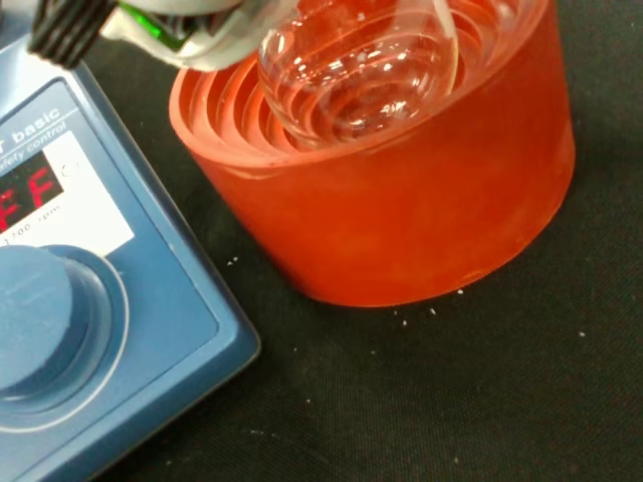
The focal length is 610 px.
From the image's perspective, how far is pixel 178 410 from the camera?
0.433 feet

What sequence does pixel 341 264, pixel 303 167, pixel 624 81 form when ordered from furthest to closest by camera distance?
pixel 624 81 → pixel 341 264 → pixel 303 167

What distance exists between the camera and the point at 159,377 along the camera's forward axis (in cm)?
12.7

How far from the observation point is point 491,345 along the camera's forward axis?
0.133 meters

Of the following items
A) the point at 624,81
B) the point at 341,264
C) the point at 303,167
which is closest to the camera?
the point at 303,167

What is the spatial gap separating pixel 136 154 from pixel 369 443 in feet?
0.309

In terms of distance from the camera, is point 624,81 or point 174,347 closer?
point 174,347

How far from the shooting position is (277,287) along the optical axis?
0.168 m

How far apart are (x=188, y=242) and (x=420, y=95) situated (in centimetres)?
6.4

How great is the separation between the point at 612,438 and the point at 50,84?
0.160m

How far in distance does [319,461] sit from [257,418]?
0.020 meters

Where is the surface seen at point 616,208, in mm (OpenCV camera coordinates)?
(68, -8, 144)

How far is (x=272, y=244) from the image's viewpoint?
0.487ft

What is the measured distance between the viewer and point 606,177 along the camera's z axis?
0.151m

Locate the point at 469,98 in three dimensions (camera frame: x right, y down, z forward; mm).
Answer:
(27, -27, 115)

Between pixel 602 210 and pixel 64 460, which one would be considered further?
pixel 602 210

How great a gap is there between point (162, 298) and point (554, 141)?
94 mm

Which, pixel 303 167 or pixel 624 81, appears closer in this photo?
pixel 303 167

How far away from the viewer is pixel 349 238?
0.133 meters

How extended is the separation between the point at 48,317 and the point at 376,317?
0.237ft

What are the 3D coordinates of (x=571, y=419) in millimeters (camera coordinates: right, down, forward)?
(47, 34, 117)

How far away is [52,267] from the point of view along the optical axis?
12.6cm

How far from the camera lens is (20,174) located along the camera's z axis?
0.510ft
